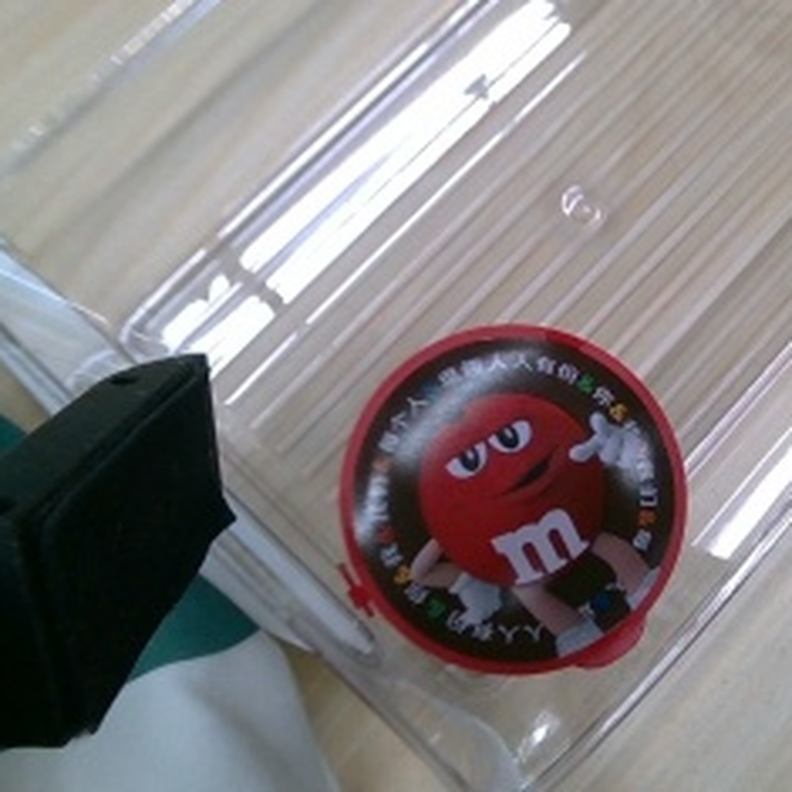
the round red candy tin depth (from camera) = 132 mm
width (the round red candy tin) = 63 mm
